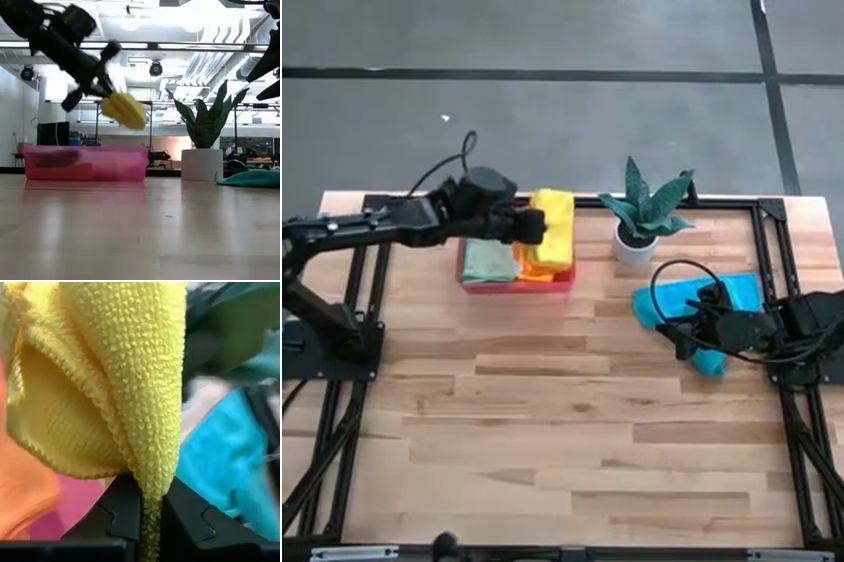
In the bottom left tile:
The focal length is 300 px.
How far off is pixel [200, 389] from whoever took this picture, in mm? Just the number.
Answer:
497
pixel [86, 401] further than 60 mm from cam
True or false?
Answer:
True
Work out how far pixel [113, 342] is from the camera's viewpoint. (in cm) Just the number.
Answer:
8.4
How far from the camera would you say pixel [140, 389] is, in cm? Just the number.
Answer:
8.4
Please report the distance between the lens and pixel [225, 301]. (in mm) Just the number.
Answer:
224
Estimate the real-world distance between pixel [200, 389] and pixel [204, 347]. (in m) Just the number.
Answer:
0.249
